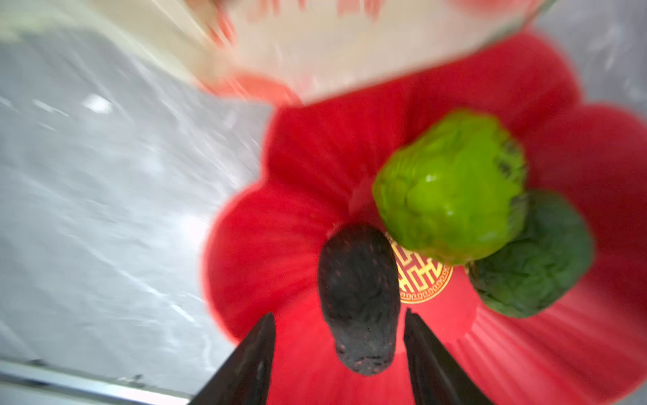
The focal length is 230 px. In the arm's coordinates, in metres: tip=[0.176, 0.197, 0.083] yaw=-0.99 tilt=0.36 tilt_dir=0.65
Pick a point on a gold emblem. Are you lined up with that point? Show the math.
Gold emblem: at (425, 276)
Where the gripper would land: (335, 302)
Error right in the picture ≈ 0.066 m
Error up in the picture ≈ -0.012 m (as if seen from straight overhead; perspective puts the point's pixel above the landing spot)
Picture right, in the arm's axes = (cos(yaw), sin(yaw)) = (cos(-0.99), sin(-0.99)) = (0.549, -0.836)
Picture up, in the arm's axes = (-sin(yaw), cos(yaw)) = (0.836, 0.549)
Move = error right * picture right + error up * picture up = 0.066 * (0.549, -0.836) + (-0.012) * (0.836, 0.549) = (0.026, -0.062) m
New position = tip + move = (0.176, 0.197) + (0.026, -0.062) = (0.202, 0.135) m
Distance to move = sqrt(0.026^2 + (-0.062)^2) = 0.067 m
Lined up (within 0.02 m)? 0.067 >= 0.02, so no
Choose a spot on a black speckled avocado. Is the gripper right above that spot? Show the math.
Black speckled avocado: at (358, 266)
Where the gripper would land: (335, 302)
Error right in the picture ≈ 0.012 m
Error up in the picture ≈ 0.016 m
Picture right, in the arm's axes = (cos(yaw), sin(yaw)) = (cos(-0.99), sin(-0.99)) = (0.549, -0.836)
Picture up, in the arm's axes = (-sin(yaw), cos(yaw)) = (0.836, 0.549)
Move = error right * picture right + error up * picture up = 0.012 * (0.549, -0.836) + 0.016 * (0.836, 0.549) = (0.020, -0.001) m
New position = tip + move = (0.176, 0.197) + (0.020, -0.001) = (0.196, 0.196) m
Distance to move = sqrt(0.020^2 + (-0.001)^2) = 0.02002 m
Lined up (within 0.02 m)? 0.02002 >= 0.02, so no
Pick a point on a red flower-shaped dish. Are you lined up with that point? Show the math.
Red flower-shaped dish: at (571, 355)
Where the gripper would land: (335, 302)
Error right in the picture ≈ 0.152 m
Error up in the picture ≈ -0.051 m
Picture right, in the arm's axes = (cos(yaw), sin(yaw)) = (cos(-0.99), sin(-0.99)) = (0.549, -0.836)
Picture up, in the arm's axes = (-sin(yaw), cos(yaw)) = (0.836, 0.549)
Move = error right * picture right + error up * picture up = 0.152 * (0.549, -0.836) + (-0.051) * (0.836, 0.549) = (0.041, -0.155) m
New position = tip + move = (0.176, 0.197) + (0.041, -0.155) = (0.217, 0.042) m
Distance to move = sqrt(0.041^2 + (-0.155)^2) = 0.160 m
Lined up (within 0.02 m)? 0.160 >= 0.02, so no
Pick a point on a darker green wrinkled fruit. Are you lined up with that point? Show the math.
Darker green wrinkled fruit: at (524, 277)
Where the gripper would land: (335, 302)
Error right in the picture ≈ 0.099 m
Error up in the picture ≈ 0.008 m
Picture right, in the arm's axes = (cos(yaw), sin(yaw)) = (cos(-0.99), sin(-0.99)) = (0.549, -0.836)
Picture up, in the arm's axes = (-sin(yaw), cos(yaw)) = (0.836, 0.549)
Move = error right * picture right + error up * picture up = 0.099 * (0.549, -0.836) + 0.008 * (0.836, 0.549) = (0.061, -0.078) m
New position = tip + move = (0.176, 0.197) + (0.061, -0.078) = (0.237, 0.119) m
Distance to move = sqrt(0.061^2 + (-0.078)^2) = 0.099 m
Lined up (within 0.02 m)? 0.099 >= 0.02, so no
